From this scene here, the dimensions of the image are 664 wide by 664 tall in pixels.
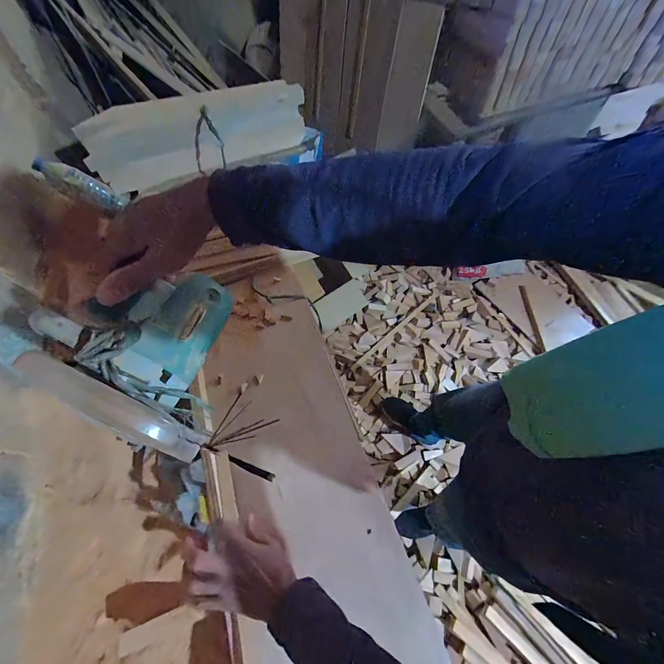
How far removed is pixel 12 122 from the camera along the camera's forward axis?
3.335 feet

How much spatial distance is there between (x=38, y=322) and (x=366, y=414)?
1159 millimetres

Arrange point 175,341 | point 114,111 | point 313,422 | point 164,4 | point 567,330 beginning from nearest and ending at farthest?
point 175,341
point 313,422
point 114,111
point 567,330
point 164,4

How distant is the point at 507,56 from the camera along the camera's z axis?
1350mm

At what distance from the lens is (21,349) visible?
69.2cm

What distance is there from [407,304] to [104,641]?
1505 millimetres

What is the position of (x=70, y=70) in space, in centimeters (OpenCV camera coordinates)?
(-99.1, -99.1, 119.6)

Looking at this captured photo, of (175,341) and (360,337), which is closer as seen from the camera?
(175,341)

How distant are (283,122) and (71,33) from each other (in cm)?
91.0

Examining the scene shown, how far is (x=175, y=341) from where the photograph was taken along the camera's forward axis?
43.1 cm

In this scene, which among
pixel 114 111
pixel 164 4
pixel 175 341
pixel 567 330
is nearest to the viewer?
pixel 175 341

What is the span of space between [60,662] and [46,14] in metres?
1.822

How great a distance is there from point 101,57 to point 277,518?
1656 millimetres

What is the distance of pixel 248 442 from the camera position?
2.069 feet

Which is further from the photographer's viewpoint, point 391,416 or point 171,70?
point 171,70

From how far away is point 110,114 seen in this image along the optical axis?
2.467 ft

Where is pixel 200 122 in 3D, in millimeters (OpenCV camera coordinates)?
(-329, -525, 790)

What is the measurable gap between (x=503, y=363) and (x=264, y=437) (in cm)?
131.2

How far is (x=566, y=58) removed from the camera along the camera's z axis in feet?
4.491

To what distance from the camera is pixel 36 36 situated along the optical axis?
1.077 metres

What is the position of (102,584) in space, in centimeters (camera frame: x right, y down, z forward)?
(-43.6, 48.1, 59.9)

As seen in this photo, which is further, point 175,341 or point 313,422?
point 313,422

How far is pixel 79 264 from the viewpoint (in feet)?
2.798
